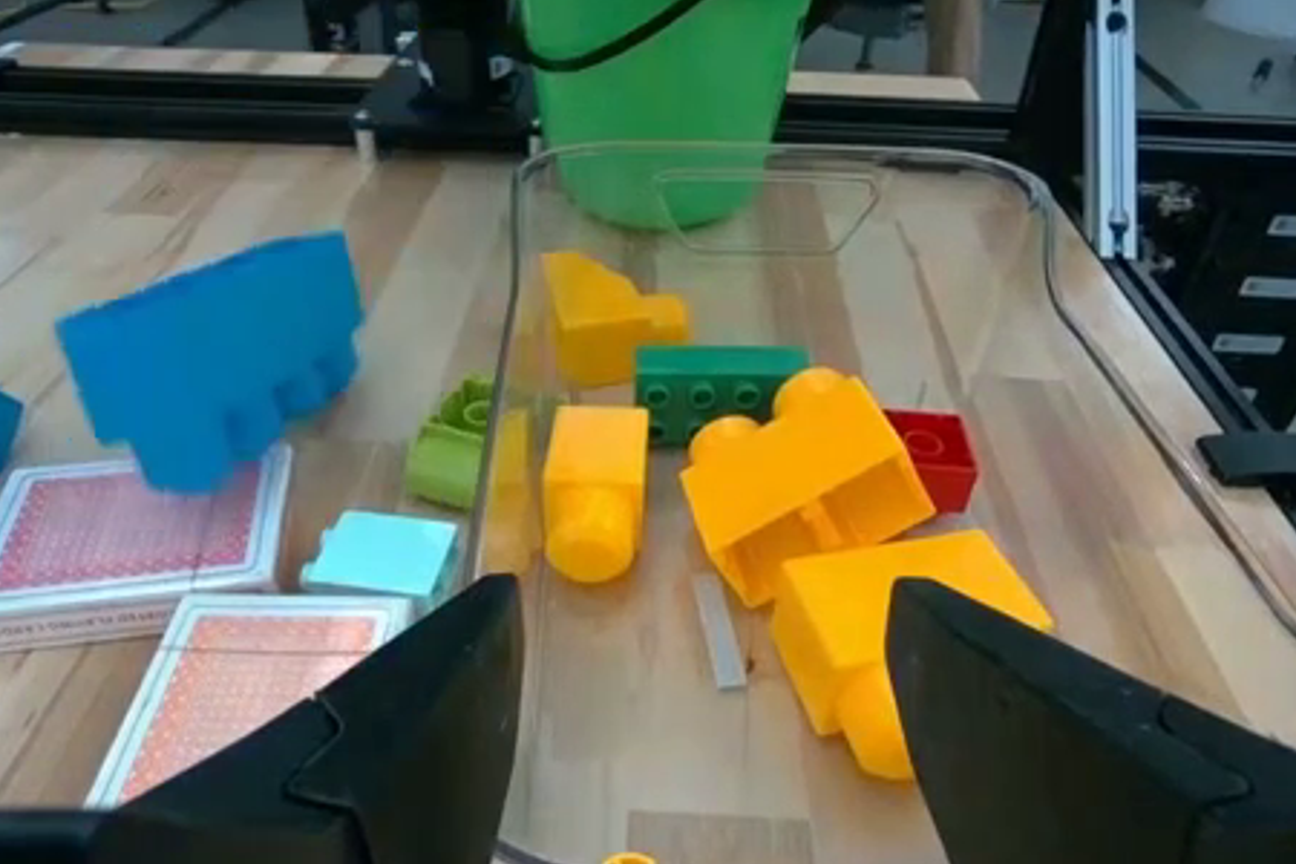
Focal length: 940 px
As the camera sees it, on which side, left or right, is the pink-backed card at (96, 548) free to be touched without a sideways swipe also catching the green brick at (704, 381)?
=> left
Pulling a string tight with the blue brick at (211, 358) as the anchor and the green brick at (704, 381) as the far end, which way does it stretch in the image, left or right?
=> right
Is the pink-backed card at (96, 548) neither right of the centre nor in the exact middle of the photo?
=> yes
